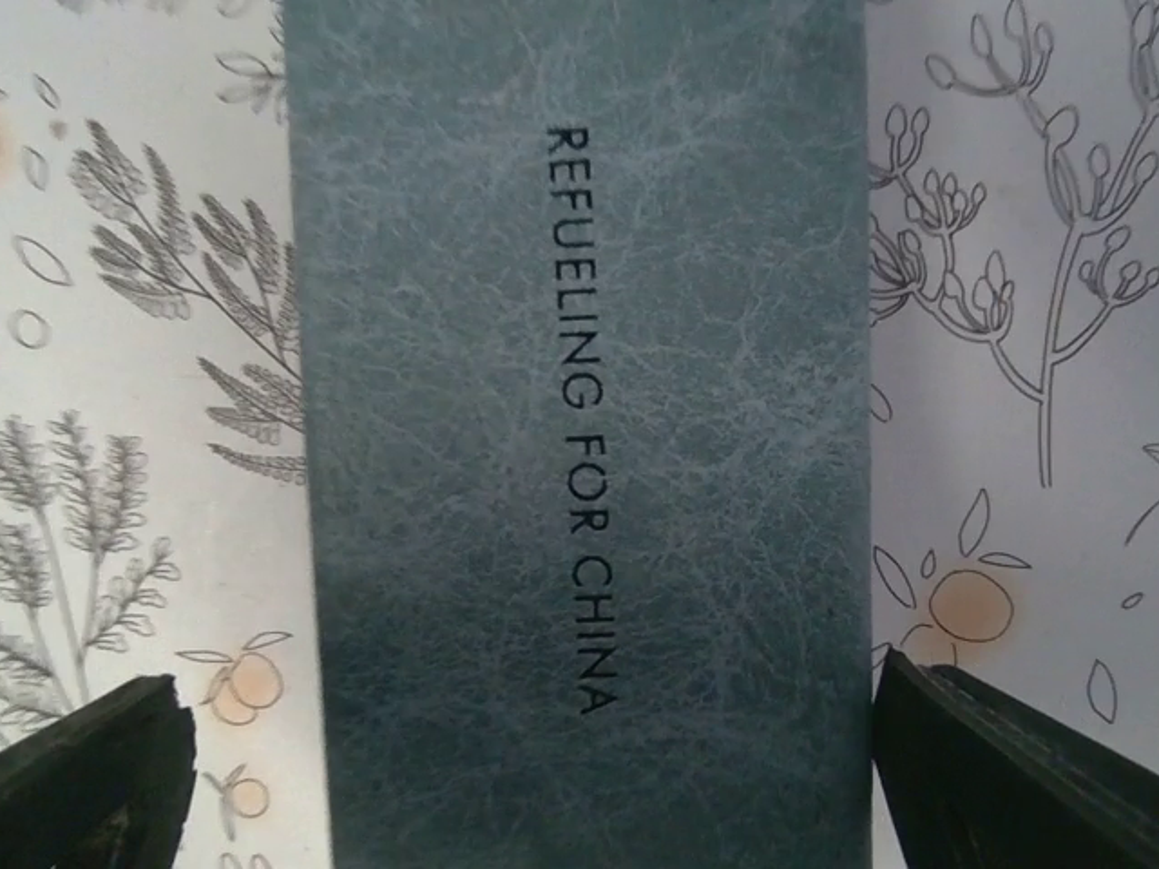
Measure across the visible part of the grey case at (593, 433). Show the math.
Actual span: about 6.3 cm
Opposite edges: (308, 436), (864, 432)
Span in pixels = sqrt((864 - 308)^2 + (436 - 432)^2) = 556 px
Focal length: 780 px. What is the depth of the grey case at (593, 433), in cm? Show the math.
Depth = focal length * actual span / span in pixels = 780 * 6.3 / 556 = 8.8 cm
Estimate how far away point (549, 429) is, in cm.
8.8
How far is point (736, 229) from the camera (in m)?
0.085
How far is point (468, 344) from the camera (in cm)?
8.8
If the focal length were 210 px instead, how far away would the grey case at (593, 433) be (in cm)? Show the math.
Depth = focal length * actual span / span in pixels = 210 * 6.3 / 556 = 2.4 cm
